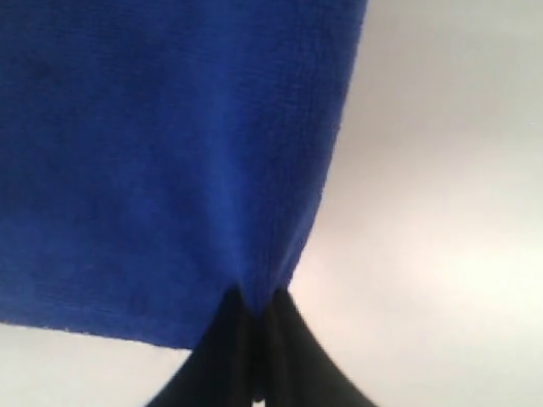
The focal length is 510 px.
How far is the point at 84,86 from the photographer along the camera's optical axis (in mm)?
128

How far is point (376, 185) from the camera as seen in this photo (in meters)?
0.147

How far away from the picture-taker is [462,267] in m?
0.157

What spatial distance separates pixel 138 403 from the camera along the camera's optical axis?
0.160m

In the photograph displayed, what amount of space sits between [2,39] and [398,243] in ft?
0.394

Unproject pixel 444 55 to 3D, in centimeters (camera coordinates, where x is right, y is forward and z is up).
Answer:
(4.6, 13.8, 4.0)

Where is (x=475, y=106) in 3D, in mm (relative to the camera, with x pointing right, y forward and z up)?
(56, 143, 27)

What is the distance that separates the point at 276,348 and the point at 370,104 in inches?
3.06

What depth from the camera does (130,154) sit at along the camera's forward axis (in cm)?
13.4

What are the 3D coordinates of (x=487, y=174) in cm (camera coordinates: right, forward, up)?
(6.2, 15.0, 0.9)

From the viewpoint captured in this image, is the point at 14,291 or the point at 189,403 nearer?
the point at 189,403

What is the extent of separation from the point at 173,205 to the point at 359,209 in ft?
0.175

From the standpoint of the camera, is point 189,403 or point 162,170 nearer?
point 189,403

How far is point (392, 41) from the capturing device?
0.136m

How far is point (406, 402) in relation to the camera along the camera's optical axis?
0.170 metres

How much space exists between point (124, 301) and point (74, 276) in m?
0.015

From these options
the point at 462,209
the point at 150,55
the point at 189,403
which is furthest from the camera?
the point at 462,209

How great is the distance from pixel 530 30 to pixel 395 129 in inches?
1.69

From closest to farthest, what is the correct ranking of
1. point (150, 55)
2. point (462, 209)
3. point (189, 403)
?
point (189, 403), point (150, 55), point (462, 209)

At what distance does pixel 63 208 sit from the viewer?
135 millimetres

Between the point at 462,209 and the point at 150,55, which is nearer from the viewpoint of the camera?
the point at 150,55

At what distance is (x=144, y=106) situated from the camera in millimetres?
131

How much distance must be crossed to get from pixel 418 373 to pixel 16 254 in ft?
0.413
